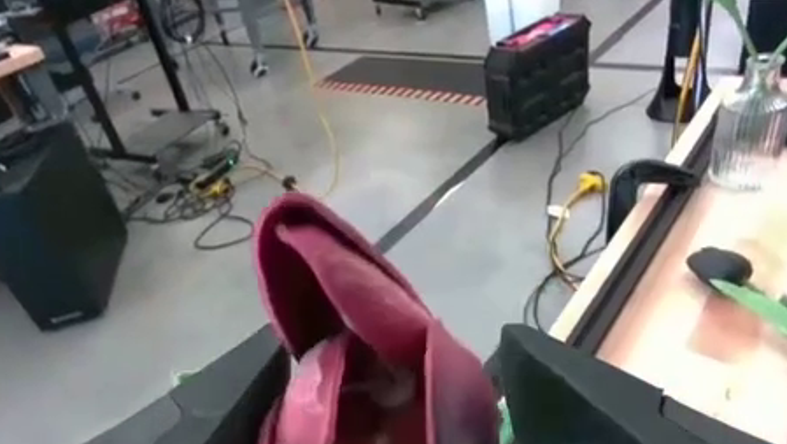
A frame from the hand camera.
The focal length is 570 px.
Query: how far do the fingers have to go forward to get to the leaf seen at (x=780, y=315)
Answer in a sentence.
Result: Along the gripper's pointing direction, the leaf seen at (x=780, y=315) lies ahead of the fingertips by 11.0 in.
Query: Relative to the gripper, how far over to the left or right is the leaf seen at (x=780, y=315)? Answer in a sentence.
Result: Lining my fingers up with the leaf seen at (x=780, y=315) takes a sideways move of 12.2 in right.
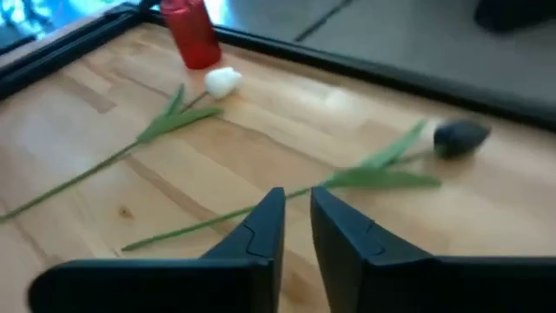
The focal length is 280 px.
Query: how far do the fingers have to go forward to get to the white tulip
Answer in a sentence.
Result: Along the gripper's pointing direction, the white tulip lies ahead of the fingertips by 10.2 in.
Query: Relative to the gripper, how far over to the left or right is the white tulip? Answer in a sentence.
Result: Lining my fingers up with the white tulip takes a sideways move of 3.0 in left.
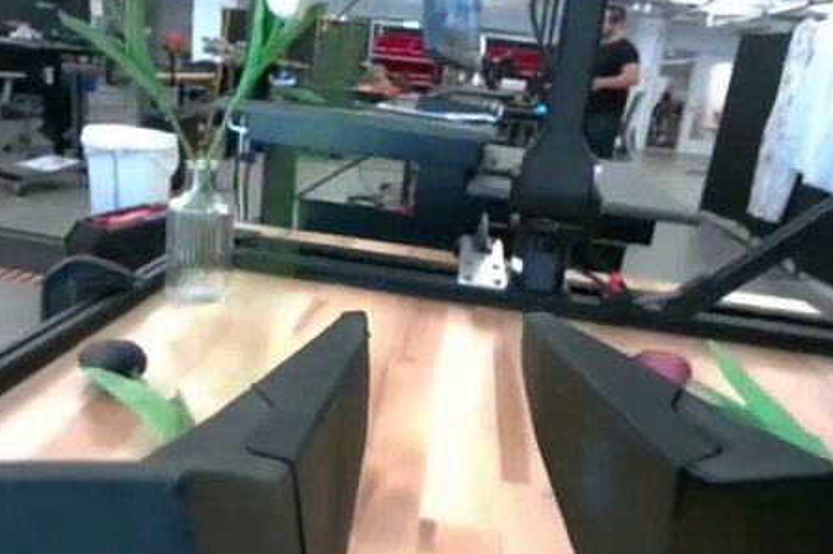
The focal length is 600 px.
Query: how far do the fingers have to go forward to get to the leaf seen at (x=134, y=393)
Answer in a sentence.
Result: Along the gripper's pointing direction, the leaf seen at (x=134, y=393) lies ahead of the fingertips by 8.2 in.
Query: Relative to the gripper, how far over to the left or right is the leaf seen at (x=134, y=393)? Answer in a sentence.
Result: Lining my fingers up with the leaf seen at (x=134, y=393) takes a sideways move of 6.6 in left.
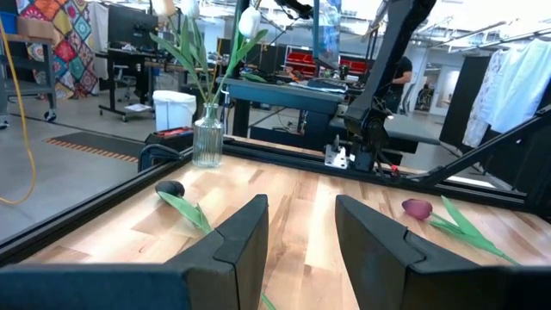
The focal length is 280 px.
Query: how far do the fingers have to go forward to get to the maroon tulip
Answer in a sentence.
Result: Along the gripper's pointing direction, the maroon tulip lies ahead of the fingertips by 12.7 in.
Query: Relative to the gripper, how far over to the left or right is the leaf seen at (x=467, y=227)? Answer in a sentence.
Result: Lining my fingers up with the leaf seen at (x=467, y=227) takes a sideways move of 11.1 in right.
